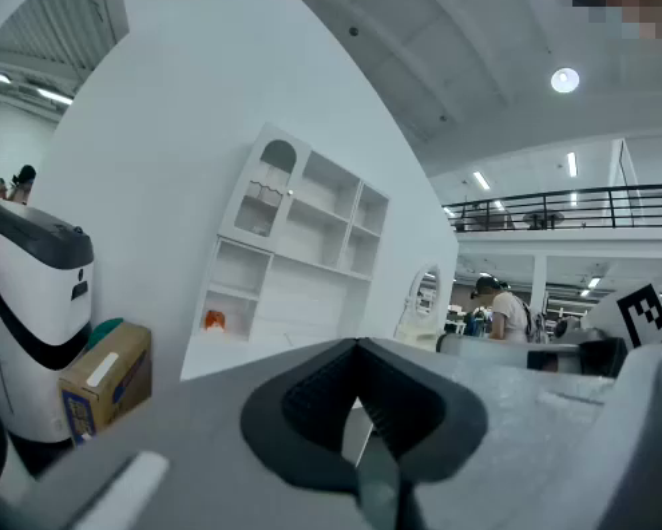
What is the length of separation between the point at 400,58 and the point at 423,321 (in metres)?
4.853

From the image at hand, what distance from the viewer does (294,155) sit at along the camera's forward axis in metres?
0.974

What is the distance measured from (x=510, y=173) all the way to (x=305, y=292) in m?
5.769

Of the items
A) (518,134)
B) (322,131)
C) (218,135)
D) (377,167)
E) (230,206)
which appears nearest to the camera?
(230,206)

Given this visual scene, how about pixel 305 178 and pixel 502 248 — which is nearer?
pixel 305 178

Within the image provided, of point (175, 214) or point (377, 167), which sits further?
point (377, 167)

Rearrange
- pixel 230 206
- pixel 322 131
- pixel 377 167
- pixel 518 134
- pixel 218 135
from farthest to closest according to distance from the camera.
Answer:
pixel 518 134 → pixel 377 167 → pixel 322 131 → pixel 218 135 → pixel 230 206

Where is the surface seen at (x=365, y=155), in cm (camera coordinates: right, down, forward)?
(27.1, -87.7, 146.1)

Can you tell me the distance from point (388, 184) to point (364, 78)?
41.56 inches

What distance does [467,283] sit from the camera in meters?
4.958

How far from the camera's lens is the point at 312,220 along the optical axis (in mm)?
1306

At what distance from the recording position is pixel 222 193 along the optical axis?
104.0 cm

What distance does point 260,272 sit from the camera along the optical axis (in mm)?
1117

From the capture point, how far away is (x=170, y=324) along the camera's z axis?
97.2cm

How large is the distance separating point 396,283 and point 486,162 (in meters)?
4.093

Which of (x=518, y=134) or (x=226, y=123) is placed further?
(x=518, y=134)

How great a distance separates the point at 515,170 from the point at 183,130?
6216 mm

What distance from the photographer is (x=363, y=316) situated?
1.330 m

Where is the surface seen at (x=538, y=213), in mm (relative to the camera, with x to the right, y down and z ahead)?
(3923, -867, 2620)

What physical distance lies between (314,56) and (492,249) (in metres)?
3.989

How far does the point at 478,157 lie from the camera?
338.8 centimetres

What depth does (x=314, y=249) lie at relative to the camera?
1337 millimetres

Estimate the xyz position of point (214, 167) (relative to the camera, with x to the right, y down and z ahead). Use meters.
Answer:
(-0.675, -0.531, 0.998)
